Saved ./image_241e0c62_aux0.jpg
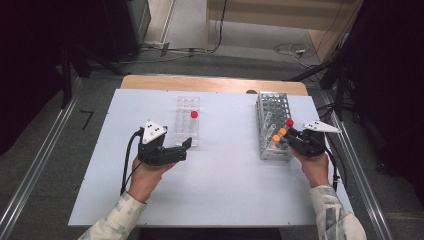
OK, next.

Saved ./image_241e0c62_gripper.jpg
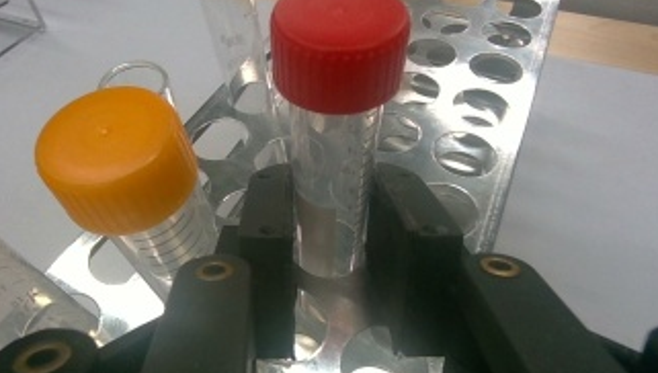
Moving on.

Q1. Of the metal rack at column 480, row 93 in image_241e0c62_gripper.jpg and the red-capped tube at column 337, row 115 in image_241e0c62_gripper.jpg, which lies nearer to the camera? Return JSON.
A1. {"result": "red-capped tube"}

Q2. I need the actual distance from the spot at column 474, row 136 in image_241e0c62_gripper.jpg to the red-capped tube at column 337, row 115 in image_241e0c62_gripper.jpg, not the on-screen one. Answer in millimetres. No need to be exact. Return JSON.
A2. {"result_mm": 89}

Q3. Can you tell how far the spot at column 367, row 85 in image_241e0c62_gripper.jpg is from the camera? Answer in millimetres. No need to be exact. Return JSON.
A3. {"result_mm": 61}

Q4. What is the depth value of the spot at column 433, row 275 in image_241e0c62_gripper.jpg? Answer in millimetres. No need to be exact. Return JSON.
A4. {"result_mm": 76}

